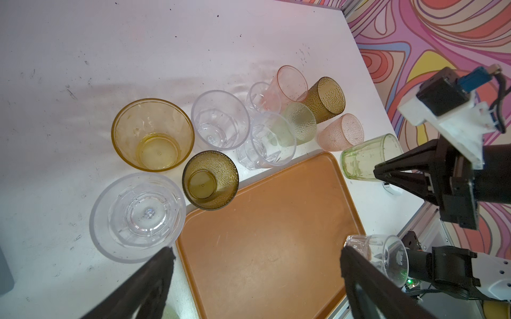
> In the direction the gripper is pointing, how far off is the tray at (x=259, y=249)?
around 152 millimeters
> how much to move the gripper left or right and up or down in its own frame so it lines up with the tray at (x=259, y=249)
8 millimeters right, 192 millimeters down
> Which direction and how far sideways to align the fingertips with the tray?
8 millimeters right
